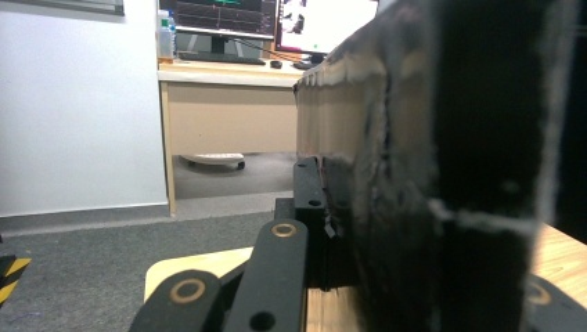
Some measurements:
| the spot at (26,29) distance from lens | 1.1 metres |
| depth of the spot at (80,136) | 1.2 metres |
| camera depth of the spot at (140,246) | 1.3 metres |
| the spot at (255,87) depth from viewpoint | 1.4 metres |
